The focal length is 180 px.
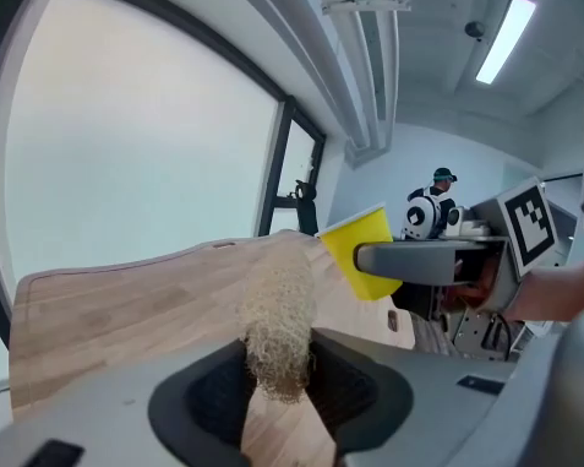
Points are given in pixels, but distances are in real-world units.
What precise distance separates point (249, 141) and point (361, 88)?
1031 mm

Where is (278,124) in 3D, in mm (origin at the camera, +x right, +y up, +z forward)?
(-93, 851, 1316)

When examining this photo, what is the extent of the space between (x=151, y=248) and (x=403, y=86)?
12.703 feet

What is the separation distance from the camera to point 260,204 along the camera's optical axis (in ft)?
4.813

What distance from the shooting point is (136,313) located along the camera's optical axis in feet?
0.863

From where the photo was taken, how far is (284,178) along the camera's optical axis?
1.653 meters

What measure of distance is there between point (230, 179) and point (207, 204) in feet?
0.761

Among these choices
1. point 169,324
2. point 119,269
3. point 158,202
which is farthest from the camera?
point 158,202

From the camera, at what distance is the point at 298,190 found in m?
1.431

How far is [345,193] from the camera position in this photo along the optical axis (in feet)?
9.113

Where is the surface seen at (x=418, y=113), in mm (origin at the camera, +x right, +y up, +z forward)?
(1988, 1854, 2312)

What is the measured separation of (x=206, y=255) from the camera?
0.594m

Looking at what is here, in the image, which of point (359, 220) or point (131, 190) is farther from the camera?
point (131, 190)

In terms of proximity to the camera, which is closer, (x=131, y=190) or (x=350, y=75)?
(x=131, y=190)

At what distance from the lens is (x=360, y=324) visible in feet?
1.383

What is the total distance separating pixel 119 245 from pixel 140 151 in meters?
0.419

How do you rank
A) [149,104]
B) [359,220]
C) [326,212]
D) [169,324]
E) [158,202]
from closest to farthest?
[359,220] → [169,324] → [149,104] → [158,202] → [326,212]

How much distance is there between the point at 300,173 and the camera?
6.256 feet

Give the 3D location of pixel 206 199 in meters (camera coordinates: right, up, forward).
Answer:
(-0.496, 0.203, 0.994)

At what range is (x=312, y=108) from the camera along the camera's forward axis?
1.423 m

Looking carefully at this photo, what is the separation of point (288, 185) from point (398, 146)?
2019 mm

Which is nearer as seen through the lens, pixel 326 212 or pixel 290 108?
pixel 290 108

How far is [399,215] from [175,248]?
9.152 ft
